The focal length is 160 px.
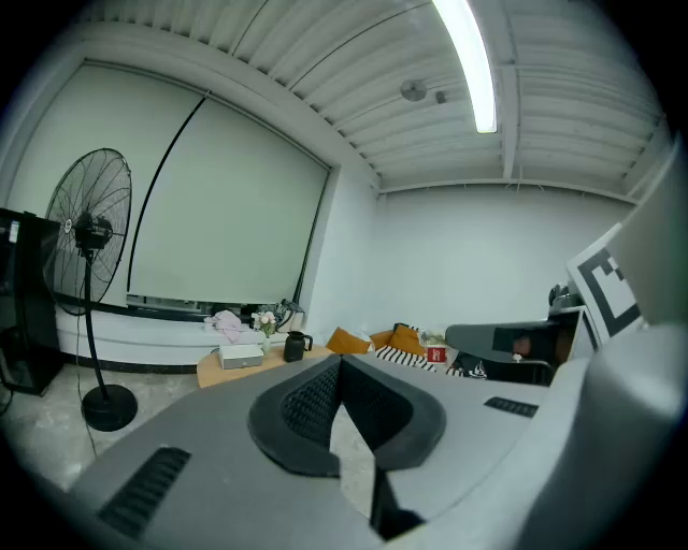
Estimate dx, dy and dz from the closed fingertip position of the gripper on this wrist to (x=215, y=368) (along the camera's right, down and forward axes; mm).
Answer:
(-597, 378, 480)

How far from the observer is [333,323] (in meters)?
1.941

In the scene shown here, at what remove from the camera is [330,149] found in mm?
1473

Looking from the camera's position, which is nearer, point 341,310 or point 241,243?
point 241,243

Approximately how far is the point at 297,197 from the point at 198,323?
4.967 feet

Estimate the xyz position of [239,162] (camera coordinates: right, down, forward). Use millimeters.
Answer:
(-855, -970, 1064)

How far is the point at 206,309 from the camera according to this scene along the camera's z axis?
1.190m

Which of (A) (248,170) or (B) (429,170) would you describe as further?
(B) (429,170)

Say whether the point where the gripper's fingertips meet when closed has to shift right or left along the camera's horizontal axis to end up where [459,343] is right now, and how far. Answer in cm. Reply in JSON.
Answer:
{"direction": "right", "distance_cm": 12.7}

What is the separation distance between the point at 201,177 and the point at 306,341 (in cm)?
148.3

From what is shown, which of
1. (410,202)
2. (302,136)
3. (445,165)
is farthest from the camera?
(410,202)

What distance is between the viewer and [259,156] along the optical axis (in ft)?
3.861

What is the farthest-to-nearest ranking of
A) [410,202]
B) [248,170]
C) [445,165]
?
[410,202] > [445,165] > [248,170]

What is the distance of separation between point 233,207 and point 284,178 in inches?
23.46

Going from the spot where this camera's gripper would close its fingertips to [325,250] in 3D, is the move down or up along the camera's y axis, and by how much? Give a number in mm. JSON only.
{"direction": "up", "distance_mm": 339}

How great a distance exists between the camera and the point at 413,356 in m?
1.441

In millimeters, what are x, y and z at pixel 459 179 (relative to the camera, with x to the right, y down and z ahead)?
(1395, -1151, 1485)

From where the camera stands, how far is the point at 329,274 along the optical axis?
70.80 inches

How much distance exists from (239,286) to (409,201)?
7.533 feet

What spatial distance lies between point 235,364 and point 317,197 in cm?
180.4

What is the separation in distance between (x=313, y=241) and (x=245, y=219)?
2.483 ft

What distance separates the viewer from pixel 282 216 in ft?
4.909

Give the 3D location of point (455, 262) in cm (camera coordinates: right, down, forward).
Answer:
(129.5, -17.0, 161.2)

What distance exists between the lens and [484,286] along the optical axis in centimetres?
138.6

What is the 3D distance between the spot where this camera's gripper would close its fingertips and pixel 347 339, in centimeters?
148.4

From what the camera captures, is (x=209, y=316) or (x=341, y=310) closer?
(x=209, y=316)

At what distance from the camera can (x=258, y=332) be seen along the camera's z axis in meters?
1.301
